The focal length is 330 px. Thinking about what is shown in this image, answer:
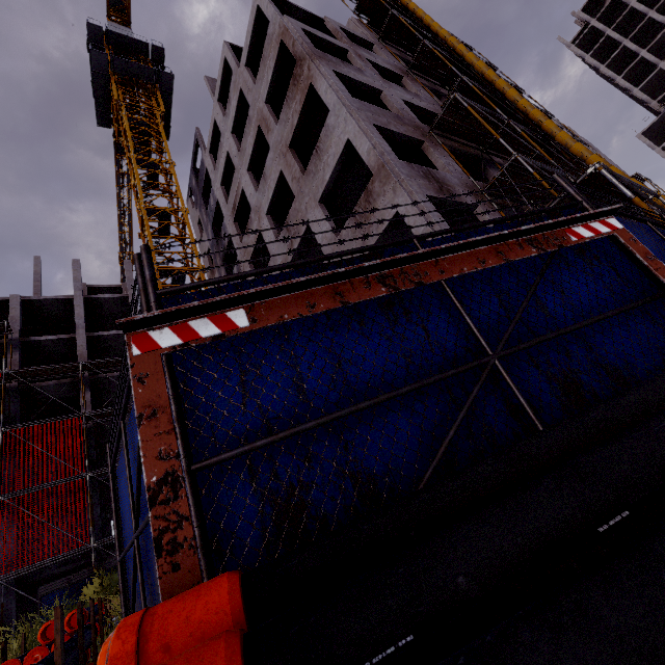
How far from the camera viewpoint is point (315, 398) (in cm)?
200

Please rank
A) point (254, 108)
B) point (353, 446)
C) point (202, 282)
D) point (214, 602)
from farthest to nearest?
point (254, 108), point (202, 282), point (353, 446), point (214, 602)

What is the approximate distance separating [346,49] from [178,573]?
22179 mm

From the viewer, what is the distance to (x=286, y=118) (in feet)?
52.4

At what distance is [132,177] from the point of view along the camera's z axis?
2336 cm

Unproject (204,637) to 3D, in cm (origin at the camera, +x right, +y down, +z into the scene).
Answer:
(-37, 88, 96)

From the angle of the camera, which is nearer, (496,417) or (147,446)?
(147,446)

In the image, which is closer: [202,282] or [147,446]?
[147,446]

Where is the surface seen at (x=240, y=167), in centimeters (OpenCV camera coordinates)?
(-592, -1060, 2141)

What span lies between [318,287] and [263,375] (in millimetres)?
633

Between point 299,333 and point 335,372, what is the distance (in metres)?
0.35

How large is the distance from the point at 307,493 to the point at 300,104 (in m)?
17.1

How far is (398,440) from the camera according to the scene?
1.95 meters

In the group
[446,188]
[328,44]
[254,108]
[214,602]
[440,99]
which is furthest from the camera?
[440,99]

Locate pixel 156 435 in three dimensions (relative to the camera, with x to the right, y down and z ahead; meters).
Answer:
(-0.77, 0.45, 1.45)

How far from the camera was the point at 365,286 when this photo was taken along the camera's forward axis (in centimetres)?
202

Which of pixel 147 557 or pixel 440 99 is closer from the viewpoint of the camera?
pixel 147 557

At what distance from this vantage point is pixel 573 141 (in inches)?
609

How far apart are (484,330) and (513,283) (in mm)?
569

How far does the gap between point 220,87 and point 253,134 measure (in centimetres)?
766

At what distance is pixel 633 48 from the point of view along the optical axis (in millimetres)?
56719

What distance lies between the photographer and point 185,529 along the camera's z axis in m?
1.30

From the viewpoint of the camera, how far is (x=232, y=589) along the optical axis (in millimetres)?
1051
